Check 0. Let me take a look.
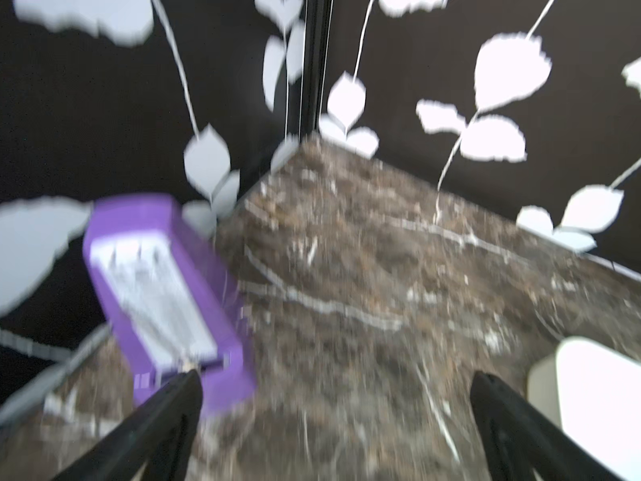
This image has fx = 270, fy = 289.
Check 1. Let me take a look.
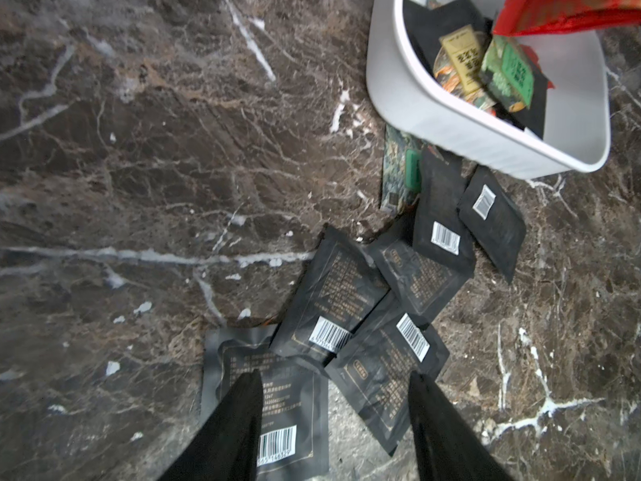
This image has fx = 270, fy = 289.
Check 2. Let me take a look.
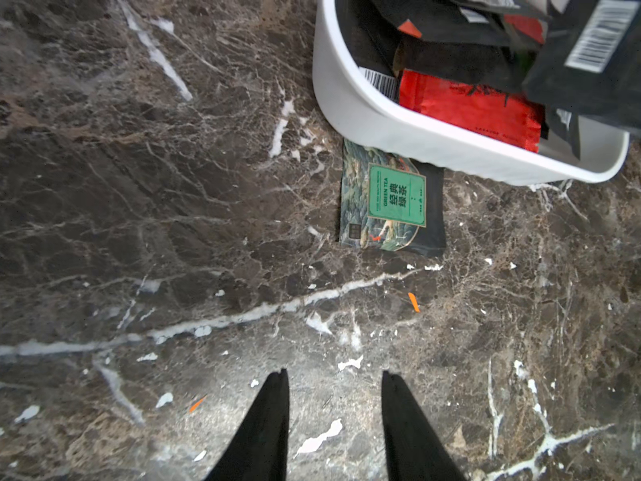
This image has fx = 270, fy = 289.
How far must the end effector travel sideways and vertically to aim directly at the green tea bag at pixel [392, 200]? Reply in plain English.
I'd say 1.4in to the right and 0.8in up.

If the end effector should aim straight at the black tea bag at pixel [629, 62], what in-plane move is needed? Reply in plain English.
Roughly 5.2in to the right and 3.9in up.

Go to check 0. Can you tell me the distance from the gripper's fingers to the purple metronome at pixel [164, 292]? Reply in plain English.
I estimate 4.7in.

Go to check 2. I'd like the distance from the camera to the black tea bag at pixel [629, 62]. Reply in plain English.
Roughly 4.9in.

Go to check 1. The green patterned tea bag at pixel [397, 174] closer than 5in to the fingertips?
No

